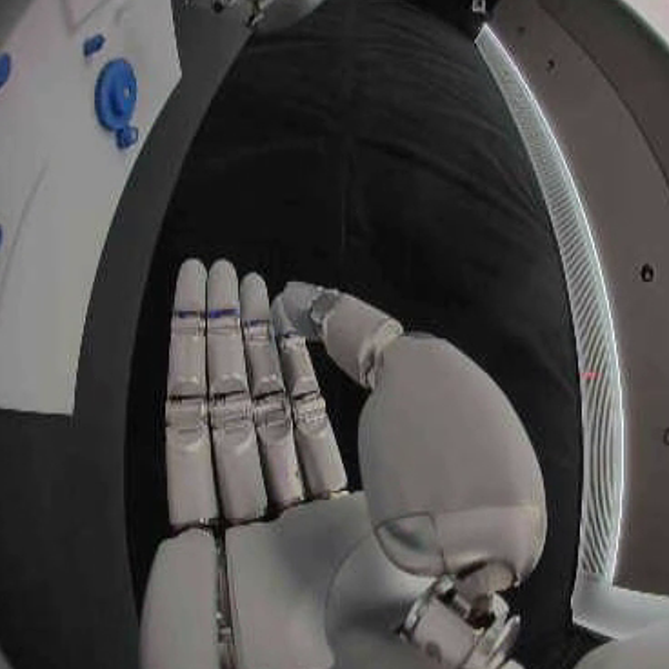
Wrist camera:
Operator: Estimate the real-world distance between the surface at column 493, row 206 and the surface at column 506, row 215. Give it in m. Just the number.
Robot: 0.093
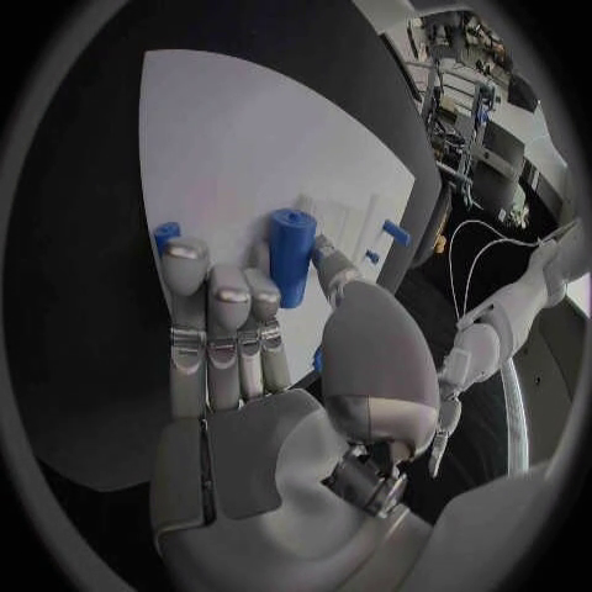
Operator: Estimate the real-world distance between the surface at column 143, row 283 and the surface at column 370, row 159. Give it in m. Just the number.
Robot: 0.224
